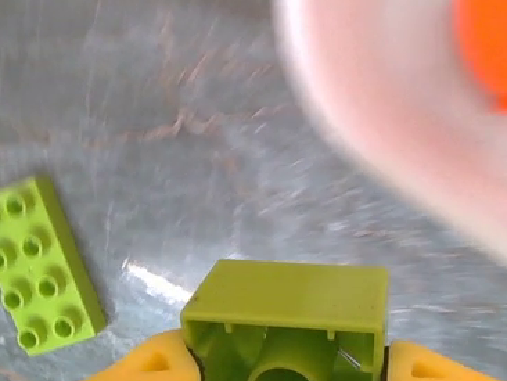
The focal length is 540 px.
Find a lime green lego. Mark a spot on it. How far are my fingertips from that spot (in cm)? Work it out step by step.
Where the fingertips would meet: pixel (304, 370), depth ~ 9.3 cm
Lime green lego: pixel (49, 295), depth ~ 20.1 cm
Ahead = object depth - fingertip depth = 20.1 - 9.3 = 10.8 cm
Right of the fingertips ~ -9.5 cm
Down from the fingertips ~ 1.3 cm
Distance = sqrt(ahead**2 + right**2 + down**2) = sqrt(10.8**2 + (-9.5)**2 + 1.3**2) = 14.4 cm
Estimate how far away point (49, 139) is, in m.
0.206
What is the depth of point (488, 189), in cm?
16.3
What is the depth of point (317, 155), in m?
0.188
